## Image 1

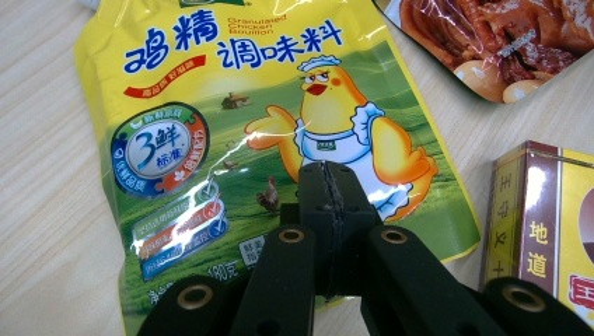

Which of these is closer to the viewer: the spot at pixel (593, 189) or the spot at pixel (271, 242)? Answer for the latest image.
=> the spot at pixel (271, 242)
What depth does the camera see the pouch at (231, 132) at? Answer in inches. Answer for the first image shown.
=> 4.7in
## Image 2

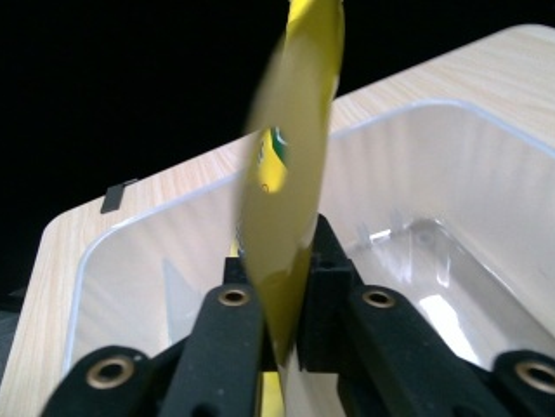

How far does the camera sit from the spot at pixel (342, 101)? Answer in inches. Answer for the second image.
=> 17.1in
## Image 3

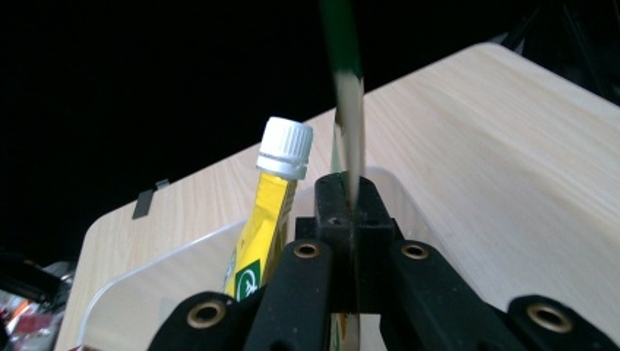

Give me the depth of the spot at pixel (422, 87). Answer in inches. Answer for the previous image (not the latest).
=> 16.3in
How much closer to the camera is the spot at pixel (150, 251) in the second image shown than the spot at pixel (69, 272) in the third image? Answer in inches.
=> 40.8in
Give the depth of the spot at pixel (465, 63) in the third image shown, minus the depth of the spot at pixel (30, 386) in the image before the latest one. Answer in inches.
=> 5.9in
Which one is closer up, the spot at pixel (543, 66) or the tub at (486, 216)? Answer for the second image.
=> the tub at (486, 216)
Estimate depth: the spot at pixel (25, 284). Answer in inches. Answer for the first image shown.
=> 5.0in
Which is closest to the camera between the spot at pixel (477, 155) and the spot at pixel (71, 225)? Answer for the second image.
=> the spot at pixel (477, 155)
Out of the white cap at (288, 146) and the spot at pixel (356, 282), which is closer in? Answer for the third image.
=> the spot at pixel (356, 282)
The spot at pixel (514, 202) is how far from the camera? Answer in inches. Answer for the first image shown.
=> 4.4in
